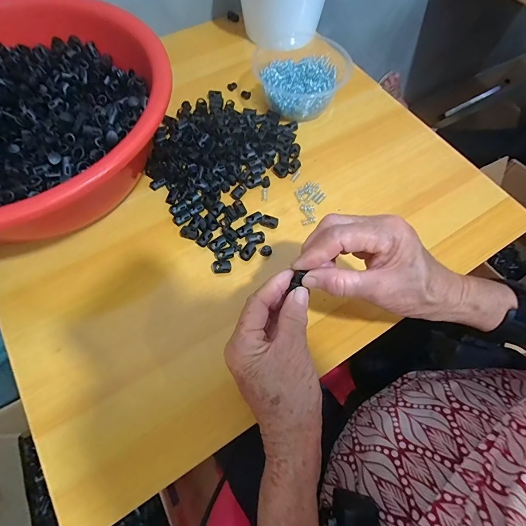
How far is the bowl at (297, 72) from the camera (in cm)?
48.9
